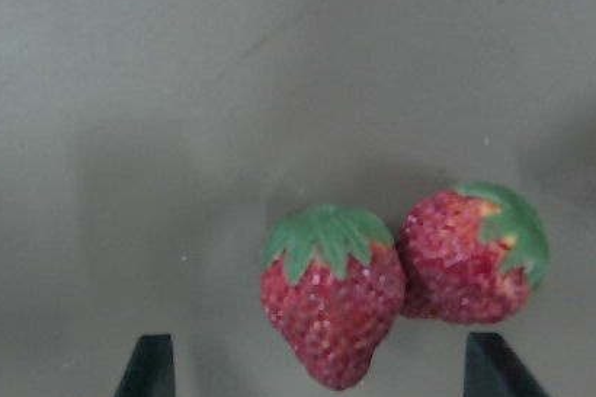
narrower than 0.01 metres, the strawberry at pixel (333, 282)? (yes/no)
no
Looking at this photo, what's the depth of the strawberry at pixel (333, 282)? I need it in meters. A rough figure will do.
0.14 metres
